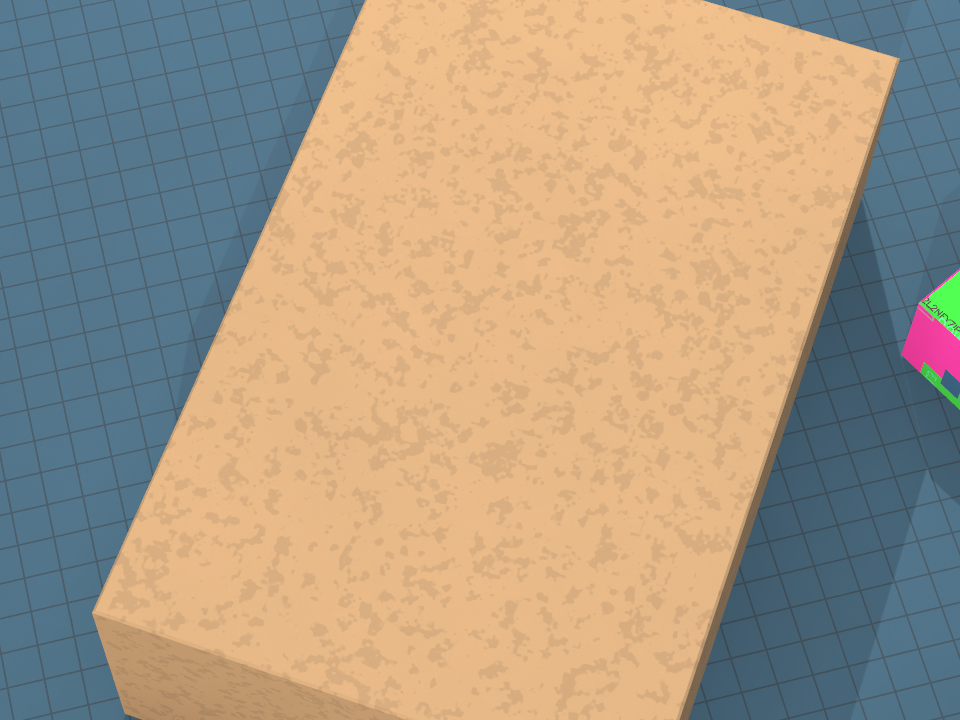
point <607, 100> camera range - 79.6 cm.
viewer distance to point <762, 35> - 80.6 cm.
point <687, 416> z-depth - 74.9 cm.
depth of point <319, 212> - 77.7 cm.
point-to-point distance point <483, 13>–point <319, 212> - 8.4 cm.
